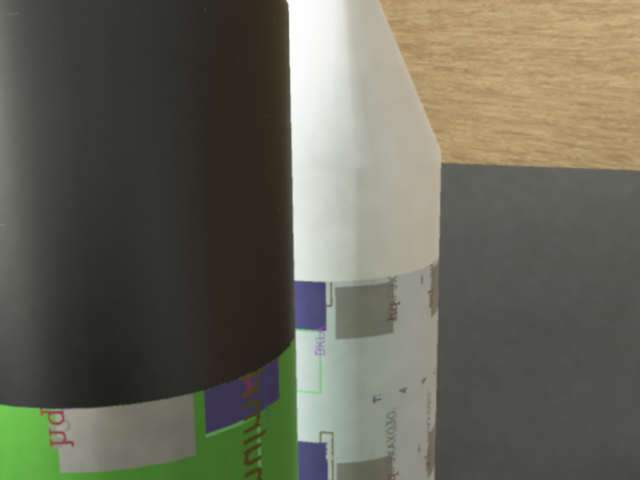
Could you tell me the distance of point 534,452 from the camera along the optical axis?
19.09 inches

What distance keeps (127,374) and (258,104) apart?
0.060 metres

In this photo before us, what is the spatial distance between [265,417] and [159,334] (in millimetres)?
37

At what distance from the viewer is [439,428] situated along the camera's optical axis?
0.515 meters

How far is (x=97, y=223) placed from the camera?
0.167 metres

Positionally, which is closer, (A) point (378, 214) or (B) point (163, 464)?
(B) point (163, 464)

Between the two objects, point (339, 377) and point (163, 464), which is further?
point (339, 377)

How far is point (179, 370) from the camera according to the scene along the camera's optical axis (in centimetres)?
18.0

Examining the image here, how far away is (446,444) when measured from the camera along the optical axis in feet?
1.625

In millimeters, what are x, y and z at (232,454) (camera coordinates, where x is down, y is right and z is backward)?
(46, -19, -191)

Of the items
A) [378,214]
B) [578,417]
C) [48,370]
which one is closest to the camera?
[48,370]

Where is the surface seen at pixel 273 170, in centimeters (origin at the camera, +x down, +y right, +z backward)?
(-1.5, -1.0, -19.1)

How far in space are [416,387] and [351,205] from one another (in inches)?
2.75

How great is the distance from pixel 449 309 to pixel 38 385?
0.577m

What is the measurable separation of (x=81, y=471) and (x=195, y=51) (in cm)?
8.6

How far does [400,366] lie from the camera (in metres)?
0.292

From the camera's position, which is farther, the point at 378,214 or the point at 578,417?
the point at 578,417

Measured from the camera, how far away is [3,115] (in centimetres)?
16.2

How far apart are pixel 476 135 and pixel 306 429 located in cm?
321.8

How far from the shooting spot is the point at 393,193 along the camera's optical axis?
0.907 ft

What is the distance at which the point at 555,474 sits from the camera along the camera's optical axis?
1.513ft

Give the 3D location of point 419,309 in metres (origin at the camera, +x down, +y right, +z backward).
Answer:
(0.023, 0.033, -0.294)

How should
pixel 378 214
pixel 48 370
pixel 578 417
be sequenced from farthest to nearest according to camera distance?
1. pixel 578 417
2. pixel 378 214
3. pixel 48 370
